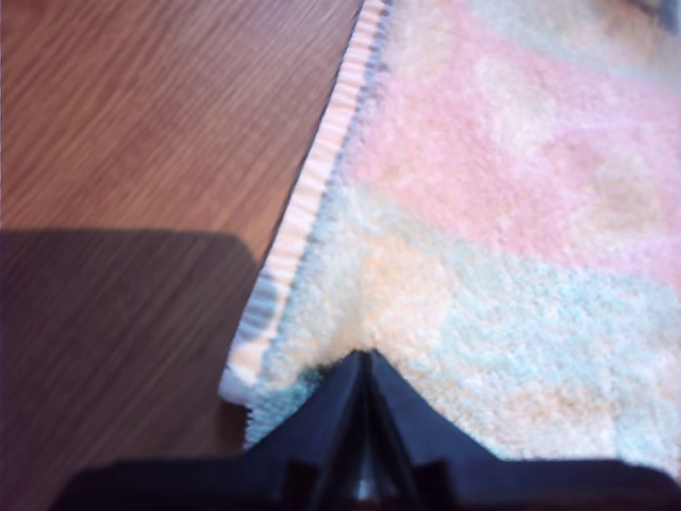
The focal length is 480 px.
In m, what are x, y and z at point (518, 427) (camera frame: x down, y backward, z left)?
(0.045, -0.131, -0.046)

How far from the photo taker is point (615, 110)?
0.552 feet

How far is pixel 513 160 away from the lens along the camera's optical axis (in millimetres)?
156

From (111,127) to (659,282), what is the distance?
0.173 meters

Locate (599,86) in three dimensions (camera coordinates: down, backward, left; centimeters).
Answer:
(-6.1, -17.0, -8.9)

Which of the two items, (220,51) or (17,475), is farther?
(220,51)

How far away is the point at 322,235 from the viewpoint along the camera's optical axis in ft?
0.447

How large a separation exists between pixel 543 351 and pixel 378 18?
0.123 meters

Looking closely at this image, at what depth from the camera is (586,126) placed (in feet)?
0.539

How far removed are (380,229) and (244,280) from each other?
4.2cm

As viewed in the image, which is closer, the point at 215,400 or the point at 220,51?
the point at 215,400

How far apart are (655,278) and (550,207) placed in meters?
0.039

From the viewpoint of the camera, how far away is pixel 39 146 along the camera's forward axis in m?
0.136

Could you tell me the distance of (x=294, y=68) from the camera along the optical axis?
16.4cm

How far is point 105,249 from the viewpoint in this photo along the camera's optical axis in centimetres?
13.1

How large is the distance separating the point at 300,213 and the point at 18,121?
0.274ft

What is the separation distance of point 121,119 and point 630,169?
162 mm

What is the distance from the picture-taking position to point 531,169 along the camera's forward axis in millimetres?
156

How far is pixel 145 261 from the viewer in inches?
5.23

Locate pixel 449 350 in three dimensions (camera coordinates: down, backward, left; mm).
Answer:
(25, -134, -28)
